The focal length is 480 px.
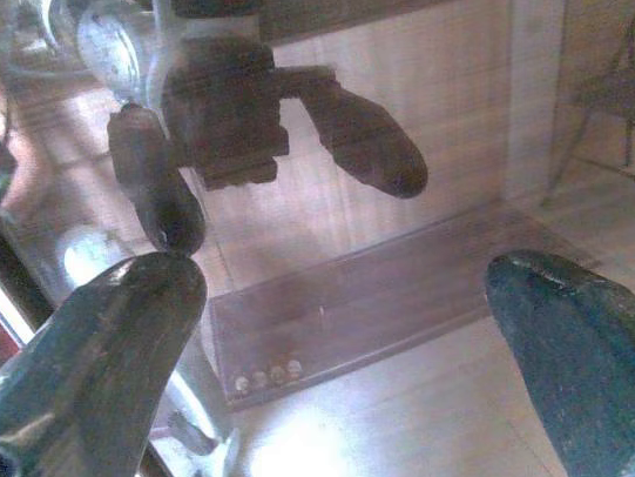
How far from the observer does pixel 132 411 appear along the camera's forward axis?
0.077 metres

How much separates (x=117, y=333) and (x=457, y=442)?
2.955 feet

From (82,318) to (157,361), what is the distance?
0.014 meters

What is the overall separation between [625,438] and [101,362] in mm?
73

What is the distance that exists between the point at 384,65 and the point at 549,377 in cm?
14.8

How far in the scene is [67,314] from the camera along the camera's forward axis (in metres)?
0.069

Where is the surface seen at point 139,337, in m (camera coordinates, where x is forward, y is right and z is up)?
(0.073, -0.027, -0.015)

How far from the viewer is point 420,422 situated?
839 millimetres

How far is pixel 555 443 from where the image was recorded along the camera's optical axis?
3.07 inches

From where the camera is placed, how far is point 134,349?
0.072 meters

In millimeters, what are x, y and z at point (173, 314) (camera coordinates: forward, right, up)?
(79, -24, -13)

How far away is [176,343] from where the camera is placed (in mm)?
81

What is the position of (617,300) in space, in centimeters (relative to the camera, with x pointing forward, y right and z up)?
(7.1, 4.6, -0.9)

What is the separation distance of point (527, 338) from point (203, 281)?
63 mm

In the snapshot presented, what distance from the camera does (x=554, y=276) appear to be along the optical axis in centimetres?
8.1

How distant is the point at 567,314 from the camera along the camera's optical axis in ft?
0.243

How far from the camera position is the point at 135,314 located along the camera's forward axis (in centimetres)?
7.3
